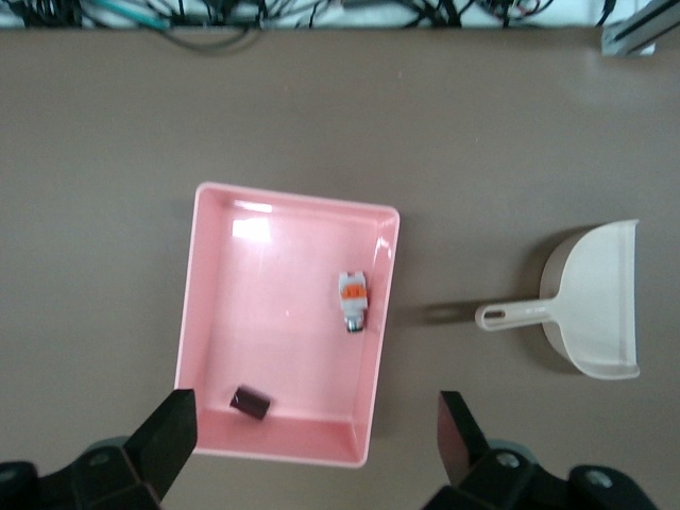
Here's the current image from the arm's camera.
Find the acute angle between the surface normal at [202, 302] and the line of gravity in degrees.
84°

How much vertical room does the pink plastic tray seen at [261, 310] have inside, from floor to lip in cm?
9.4 cm

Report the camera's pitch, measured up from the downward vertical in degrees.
4°

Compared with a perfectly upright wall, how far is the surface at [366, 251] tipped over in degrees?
88°

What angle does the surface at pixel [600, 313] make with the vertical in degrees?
89°

